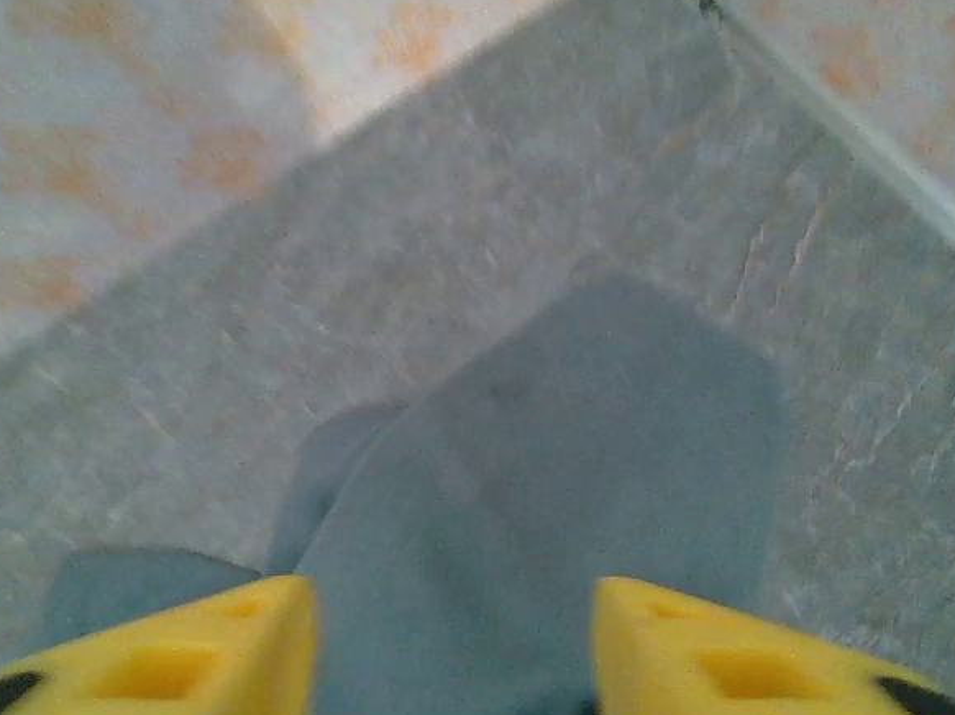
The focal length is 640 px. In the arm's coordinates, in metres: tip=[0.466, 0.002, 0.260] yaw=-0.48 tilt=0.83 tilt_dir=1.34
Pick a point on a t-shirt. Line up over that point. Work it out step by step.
T-shirt: pixel (580, 453)
Where the gripper would land: (582, 600)
Offset right in the image ≈ 0.004 m
Offset up in the image ≈ 0.070 m
Image right, in the arm's axes = (cos(yaw), sin(yaw)) = (cos(-0.48), sin(-0.48)) = (0.887, -0.462)
Image up, in the arm's axes = (-sin(yaw), cos(yaw)) = (0.462, 0.887)
Move = offset right · image right + offset up · image up = 0.004 · (0.887, -0.462) + 0.070 · (0.462, 0.887) = (0.036, 0.060) m
Target = tip + move = (0.466, 0.002) + (0.036, 0.060) = (0.502, 0.062) m
Length of the move = √(0.036² + 0.060²) = 0.070 m
Lined up already (within 0.02 m)? 0.070 ≥ 0.02, so no
